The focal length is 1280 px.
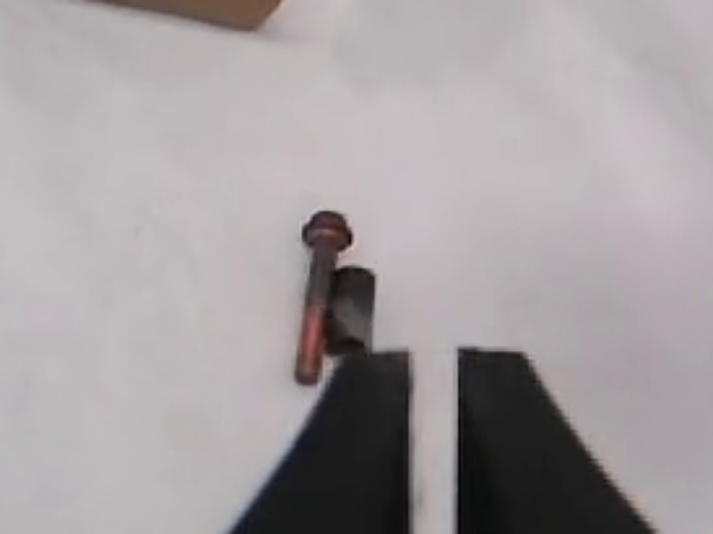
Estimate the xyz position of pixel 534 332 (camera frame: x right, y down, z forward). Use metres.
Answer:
(0.075, 0.027, 0.542)

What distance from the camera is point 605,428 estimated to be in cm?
53.3

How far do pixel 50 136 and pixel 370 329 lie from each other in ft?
0.440

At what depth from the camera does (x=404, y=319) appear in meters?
0.506

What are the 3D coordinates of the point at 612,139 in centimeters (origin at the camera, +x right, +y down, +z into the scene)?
(13.2, -6.5, 65.6)

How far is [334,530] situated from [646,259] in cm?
54.5

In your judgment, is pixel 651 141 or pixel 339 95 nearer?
pixel 339 95

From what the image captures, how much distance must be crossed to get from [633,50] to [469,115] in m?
0.167

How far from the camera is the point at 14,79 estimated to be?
1.532ft

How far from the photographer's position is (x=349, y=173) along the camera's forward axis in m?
0.535

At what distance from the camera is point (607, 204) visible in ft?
2.037

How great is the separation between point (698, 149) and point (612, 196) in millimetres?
97

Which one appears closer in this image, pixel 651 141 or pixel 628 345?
pixel 628 345

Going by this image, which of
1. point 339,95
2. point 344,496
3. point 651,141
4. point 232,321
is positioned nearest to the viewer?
point 344,496

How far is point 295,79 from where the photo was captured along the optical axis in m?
0.549

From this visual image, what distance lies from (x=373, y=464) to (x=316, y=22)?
49.9 cm

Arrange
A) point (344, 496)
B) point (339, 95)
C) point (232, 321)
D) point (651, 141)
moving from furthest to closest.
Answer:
point (651, 141), point (339, 95), point (232, 321), point (344, 496)

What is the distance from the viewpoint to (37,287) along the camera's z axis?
1.396ft

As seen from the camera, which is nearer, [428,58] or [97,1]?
[97,1]

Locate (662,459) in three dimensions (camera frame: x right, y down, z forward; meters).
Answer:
(0.126, 0.079, 0.540)

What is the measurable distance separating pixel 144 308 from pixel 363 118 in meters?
0.158

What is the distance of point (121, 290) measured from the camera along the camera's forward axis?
1.451ft

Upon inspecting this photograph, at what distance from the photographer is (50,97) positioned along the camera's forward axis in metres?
0.471
